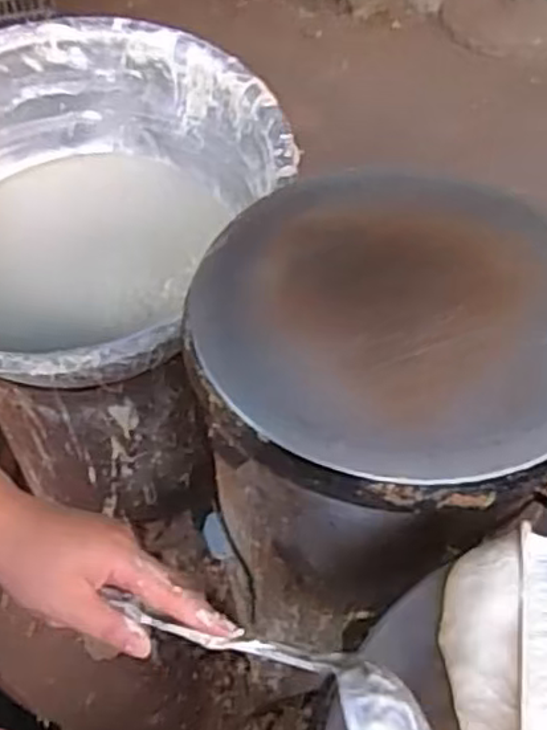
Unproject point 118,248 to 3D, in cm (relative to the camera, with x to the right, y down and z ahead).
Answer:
(-21.2, -15.9, 110.0)

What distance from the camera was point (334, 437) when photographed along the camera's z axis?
2.032 ft

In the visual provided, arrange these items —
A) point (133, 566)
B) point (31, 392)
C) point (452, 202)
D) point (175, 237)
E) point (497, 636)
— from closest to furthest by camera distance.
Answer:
1. point (133, 566)
2. point (497, 636)
3. point (452, 202)
4. point (31, 392)
5. point (175, 237)

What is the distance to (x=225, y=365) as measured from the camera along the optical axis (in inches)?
26.39

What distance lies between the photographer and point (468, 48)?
2.454 metres

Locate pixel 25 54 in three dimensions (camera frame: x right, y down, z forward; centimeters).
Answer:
(-33.9, -42.3, 110.5)

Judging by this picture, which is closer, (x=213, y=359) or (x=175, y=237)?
(x=213, y=359)

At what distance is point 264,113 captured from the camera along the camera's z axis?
1008 mm

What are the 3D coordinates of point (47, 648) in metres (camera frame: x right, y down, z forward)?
(-0.383, 0.479, 1.334)

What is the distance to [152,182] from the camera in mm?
1167

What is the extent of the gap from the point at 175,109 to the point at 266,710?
2.995 ft

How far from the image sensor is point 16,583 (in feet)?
1.367

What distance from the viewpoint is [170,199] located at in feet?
3.760

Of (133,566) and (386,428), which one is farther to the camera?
(386,428)

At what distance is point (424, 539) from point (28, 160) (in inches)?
32.01

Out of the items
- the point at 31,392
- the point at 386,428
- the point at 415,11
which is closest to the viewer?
the point at 386,428

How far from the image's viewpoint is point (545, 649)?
50.6 cm

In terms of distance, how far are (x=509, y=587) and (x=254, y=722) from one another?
0.852 meters

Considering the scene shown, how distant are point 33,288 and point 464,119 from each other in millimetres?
1696

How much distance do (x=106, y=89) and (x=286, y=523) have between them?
725 mm

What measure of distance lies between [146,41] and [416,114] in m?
1.516

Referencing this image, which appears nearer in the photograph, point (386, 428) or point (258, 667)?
point (386, 428)

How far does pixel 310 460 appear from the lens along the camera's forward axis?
0.612 meters
